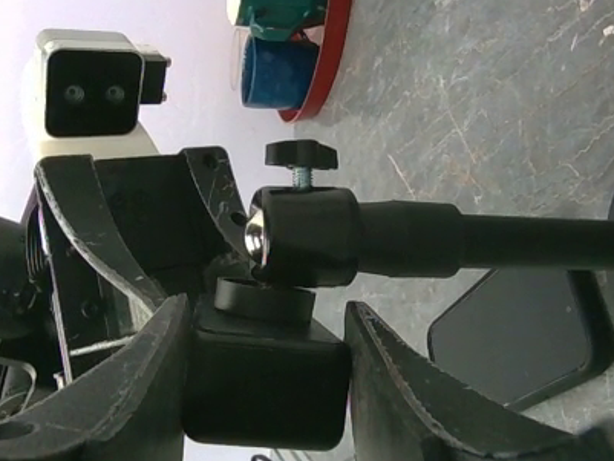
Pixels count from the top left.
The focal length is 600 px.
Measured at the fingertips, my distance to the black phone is 21 cm.
